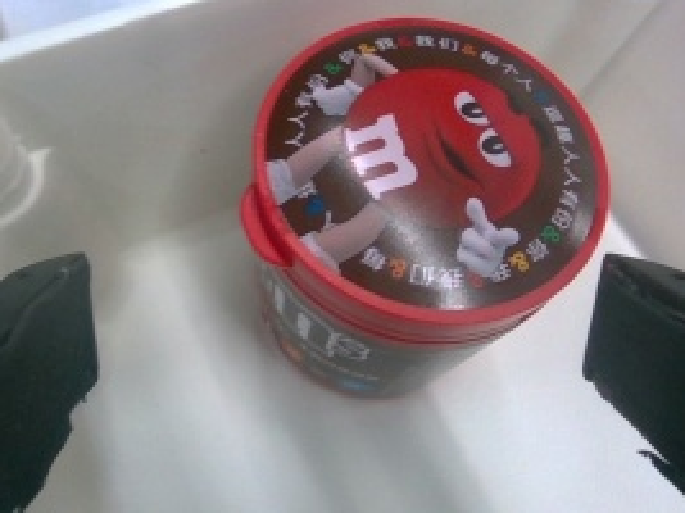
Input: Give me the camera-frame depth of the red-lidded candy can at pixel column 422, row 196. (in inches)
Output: Approximately 4 inches
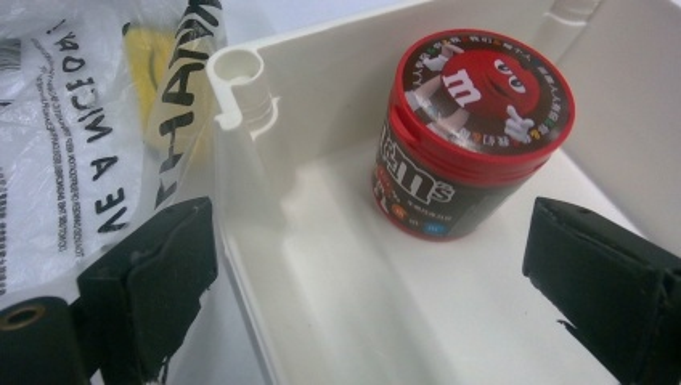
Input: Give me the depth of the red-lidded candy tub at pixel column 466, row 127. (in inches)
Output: Approximately 4 inches
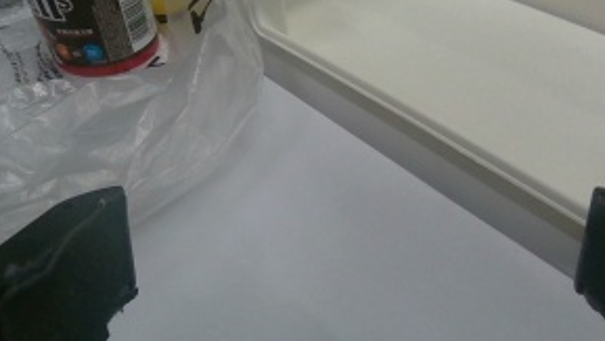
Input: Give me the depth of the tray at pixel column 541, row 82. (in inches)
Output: Approximately 11 inches
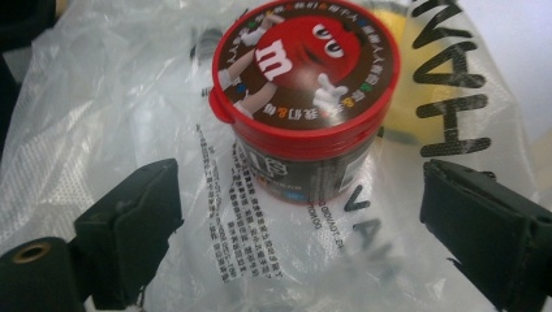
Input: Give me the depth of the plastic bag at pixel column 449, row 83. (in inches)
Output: Approximately 5 inches
